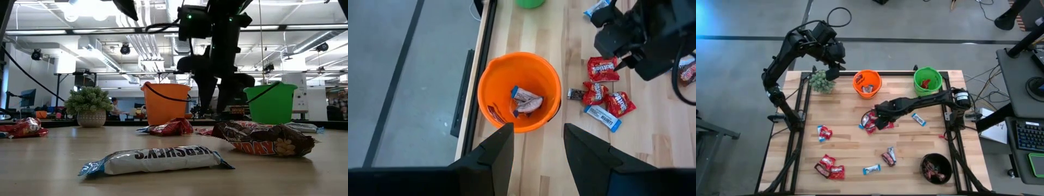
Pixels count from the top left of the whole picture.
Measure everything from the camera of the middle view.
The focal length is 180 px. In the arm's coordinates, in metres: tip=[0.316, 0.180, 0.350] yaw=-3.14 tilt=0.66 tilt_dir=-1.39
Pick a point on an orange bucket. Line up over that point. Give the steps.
Orange bucket: pixel (520, 89)
Spot straight below the gripper: (547, 148)
Gap right in the image ≈ -0.063 m
Gap up in the image ≈ 0.141 m
Image right, in the arm's axes = (cos(yaw), sin(yaw)) = (cos(-3.14), sin(-3.14)) = (-1.000, -0.002)
Image up, in the arm's axes = (-sin(yaw), cos(yaw)) = (0.002, -1.000)
Move = gap right × image right + gap up × image up = -0.063 × (-1.000, -0.002) + 0.141 × (0.002, -1.000) = (0.063, -0.141) m
Target = tip + move = (0.316, 0.180) + (0.063, -0.141) = (0.379, 0.039) m
Length of the move = √(0.063² + (-0.141)²) = 0.154 m
Lined up before moving (within 0.02 m)? 0.154 ≥ 0.02, so no
